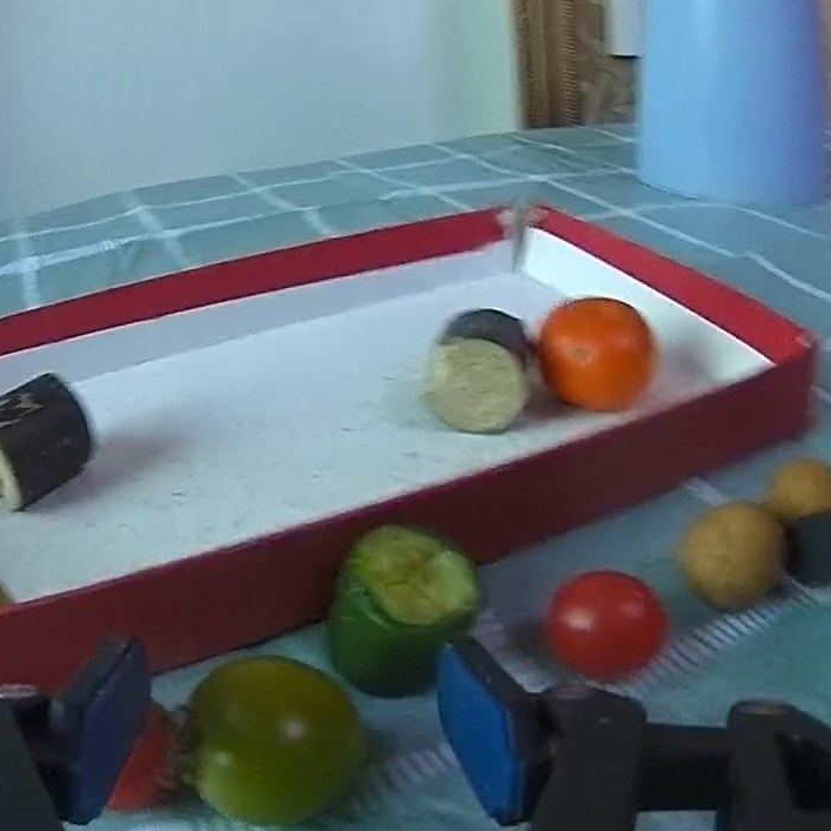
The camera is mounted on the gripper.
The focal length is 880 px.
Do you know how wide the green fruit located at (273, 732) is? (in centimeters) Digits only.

3.3

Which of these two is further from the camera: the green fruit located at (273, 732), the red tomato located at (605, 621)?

red tomato

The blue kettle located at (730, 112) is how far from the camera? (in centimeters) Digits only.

51.5

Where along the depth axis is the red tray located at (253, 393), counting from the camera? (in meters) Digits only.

0.330

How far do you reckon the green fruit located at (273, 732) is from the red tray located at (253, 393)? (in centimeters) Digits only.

19.2

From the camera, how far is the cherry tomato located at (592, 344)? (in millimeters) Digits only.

284

